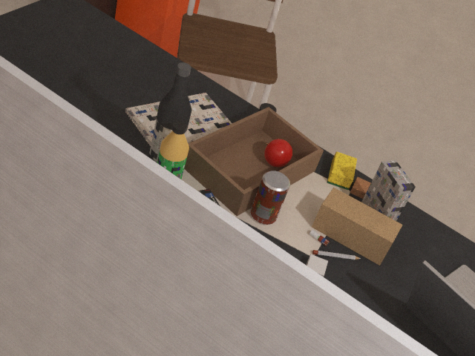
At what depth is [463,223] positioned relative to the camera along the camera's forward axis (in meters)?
3.332

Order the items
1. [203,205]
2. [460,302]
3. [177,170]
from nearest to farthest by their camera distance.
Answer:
[203,205], [460,302], [177,170]

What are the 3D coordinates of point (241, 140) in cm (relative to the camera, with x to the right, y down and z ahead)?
(1.1, -10.0, 187.4)

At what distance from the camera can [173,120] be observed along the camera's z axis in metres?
1.590

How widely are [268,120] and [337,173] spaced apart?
24.2 cm

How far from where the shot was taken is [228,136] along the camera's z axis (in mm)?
1807

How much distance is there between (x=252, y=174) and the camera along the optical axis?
178.6 cm

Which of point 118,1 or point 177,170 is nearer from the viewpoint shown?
point 177,170

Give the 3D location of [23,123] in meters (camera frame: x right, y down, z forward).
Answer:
(-0.374, -0.095, 1.228)

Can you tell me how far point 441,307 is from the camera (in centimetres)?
145.1

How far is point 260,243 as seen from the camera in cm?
103.0

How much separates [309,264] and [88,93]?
76.1 centimetres

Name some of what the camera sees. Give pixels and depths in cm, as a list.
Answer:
- can [270,197]: 160.5 cm
- sponge [342,170]: 182.0 cm

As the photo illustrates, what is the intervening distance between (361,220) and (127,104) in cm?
69.8

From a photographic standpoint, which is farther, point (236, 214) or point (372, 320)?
point (236, 214)

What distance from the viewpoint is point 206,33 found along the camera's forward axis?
3153 millimetres

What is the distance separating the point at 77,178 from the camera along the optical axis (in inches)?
47.73

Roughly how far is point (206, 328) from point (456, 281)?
738 millimetres
